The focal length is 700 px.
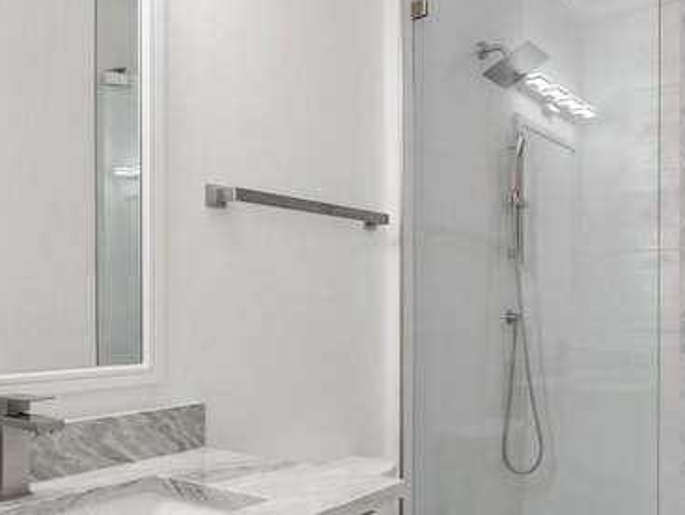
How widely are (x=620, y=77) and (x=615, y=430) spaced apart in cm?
88

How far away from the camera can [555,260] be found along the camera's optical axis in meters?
1.79

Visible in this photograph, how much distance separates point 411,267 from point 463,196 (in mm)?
282

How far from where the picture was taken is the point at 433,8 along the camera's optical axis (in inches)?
82.6

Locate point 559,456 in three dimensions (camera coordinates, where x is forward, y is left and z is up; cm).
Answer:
(178, -57, -52)

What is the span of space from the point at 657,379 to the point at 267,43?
1228 millimetres

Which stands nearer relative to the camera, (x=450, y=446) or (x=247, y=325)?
(x=247, y=325)

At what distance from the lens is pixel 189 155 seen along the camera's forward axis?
4.91 ft

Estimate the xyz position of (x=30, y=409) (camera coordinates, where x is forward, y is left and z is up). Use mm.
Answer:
(1225, 499, -248)

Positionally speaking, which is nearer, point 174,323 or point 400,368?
point 174,323

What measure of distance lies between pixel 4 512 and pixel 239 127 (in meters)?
0.89

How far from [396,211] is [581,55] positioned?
0.69 m

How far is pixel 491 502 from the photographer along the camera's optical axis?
6.31ft

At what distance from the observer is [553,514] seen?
1789 mm

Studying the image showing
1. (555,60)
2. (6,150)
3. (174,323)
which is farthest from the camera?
(555,60)

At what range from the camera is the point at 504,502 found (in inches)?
74.3

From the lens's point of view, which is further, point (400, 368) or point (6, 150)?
point (400, 368)

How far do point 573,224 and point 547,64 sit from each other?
433mm

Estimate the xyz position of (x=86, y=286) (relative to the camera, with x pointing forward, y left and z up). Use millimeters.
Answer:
(1338, 451, -52)

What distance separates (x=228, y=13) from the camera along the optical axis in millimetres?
1587

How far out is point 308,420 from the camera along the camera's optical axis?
5.83ft

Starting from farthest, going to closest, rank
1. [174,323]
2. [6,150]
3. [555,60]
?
1. [555,60]
2. [174,323]
3. [6,150]

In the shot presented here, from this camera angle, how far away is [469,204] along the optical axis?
1975 mm
